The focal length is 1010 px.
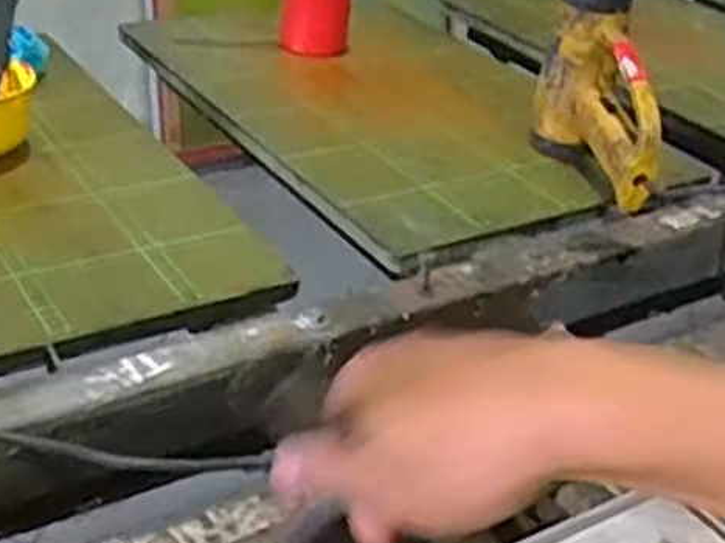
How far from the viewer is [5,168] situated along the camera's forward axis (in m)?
0.87

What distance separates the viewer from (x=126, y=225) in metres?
0.81

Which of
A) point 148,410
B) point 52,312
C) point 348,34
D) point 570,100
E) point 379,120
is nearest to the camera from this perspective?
point 148,410

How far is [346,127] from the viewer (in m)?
1.06

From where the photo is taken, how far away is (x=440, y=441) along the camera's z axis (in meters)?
0.32

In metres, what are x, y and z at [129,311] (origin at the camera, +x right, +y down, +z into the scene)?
(-0.170, 0.029, 0.725)

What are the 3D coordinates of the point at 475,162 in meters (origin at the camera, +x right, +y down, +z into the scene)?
(0.113, -0.109, 1.013)

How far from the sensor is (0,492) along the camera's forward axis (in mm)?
586

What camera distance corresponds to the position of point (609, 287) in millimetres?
821

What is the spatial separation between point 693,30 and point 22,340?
110.1cm

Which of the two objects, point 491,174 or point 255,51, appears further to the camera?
point 255,51

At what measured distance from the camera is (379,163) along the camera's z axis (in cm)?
99.1

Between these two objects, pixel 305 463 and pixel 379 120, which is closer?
pixel 305 463

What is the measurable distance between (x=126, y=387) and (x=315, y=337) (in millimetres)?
132

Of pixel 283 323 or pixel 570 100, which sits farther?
pixel 570 100

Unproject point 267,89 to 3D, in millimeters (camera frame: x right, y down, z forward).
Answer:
(-104, -200, 1104)

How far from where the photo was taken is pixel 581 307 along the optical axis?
83.8cm

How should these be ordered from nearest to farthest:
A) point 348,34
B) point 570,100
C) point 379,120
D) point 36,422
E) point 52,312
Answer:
1. point 36,422
2. point 52,312
3. point 570,100
4. point 379,120
5. point 348,34

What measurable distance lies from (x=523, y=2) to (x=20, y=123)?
827mm

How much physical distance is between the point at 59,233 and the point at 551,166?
0.48 m

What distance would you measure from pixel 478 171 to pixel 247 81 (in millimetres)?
288

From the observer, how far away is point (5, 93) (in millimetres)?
899

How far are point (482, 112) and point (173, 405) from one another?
65.6 cm
